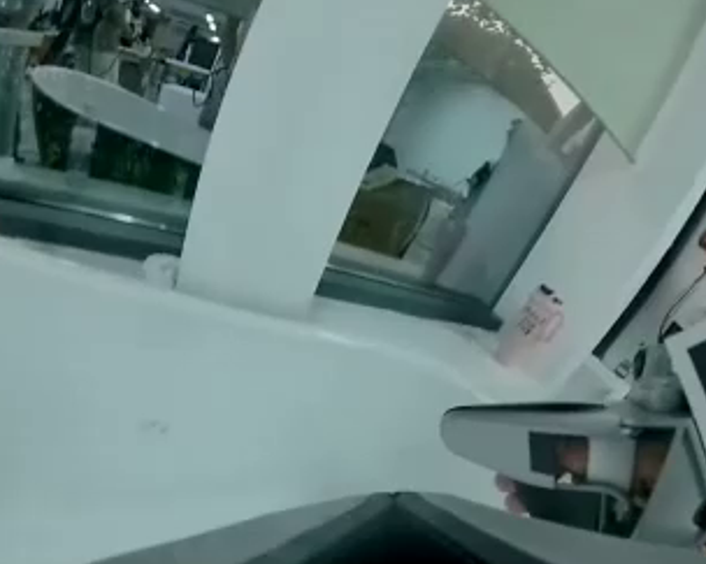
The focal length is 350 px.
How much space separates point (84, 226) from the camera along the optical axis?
0.603 meters

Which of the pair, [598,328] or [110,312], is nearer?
[110,312]

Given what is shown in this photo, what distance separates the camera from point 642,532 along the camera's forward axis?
3.50 inches

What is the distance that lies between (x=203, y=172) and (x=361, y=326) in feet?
1.603

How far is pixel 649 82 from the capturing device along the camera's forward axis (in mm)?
704

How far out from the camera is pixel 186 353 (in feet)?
1.614

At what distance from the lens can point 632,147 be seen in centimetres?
75.6

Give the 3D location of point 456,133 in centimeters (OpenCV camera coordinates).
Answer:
(27.3, -41.4, 91.5)

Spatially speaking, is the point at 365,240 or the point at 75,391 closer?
the point at 75,391

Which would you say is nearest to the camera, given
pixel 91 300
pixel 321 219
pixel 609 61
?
pixel 91 300

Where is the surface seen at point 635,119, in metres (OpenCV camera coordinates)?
(0.744, -0.475, 0.751)

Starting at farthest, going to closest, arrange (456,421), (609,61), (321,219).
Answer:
(609,61) > (321,219) > (456,421)

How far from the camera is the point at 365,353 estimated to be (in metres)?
0.561

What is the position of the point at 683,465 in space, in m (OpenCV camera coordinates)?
(0.118, 0.063, 0.082)

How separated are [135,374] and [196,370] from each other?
0.090m

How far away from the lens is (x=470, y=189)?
3.322 ft

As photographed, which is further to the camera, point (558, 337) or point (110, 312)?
point (558, 337)

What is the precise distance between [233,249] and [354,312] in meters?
0.410

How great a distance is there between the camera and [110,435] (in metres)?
0.493

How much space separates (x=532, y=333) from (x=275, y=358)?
2.332 feet

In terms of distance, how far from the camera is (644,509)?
91 mm

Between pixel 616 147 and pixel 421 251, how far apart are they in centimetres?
63.5

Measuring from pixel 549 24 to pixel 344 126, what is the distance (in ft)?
1.780
